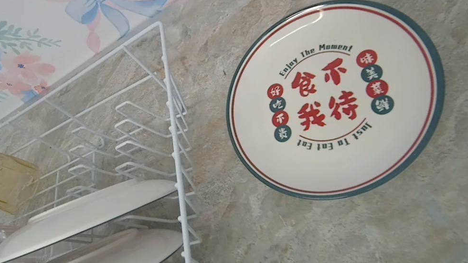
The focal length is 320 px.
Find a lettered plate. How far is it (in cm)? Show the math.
Pixel: (337, 83)
Edge pixels: (335, 1), (335, 198)
Size in pixels = 198 − 1 = 197 px
Physical size ≈ 19.5 cm
Distance from the camera = focal length × physical size ÷ size in pixels = 320 × 19.5 ÷ 197 = 31.7 cm
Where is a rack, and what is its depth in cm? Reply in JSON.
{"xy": [102, 132], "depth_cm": 52.2}
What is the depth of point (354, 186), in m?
0.28
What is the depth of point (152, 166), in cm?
43.5
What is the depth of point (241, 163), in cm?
36.2
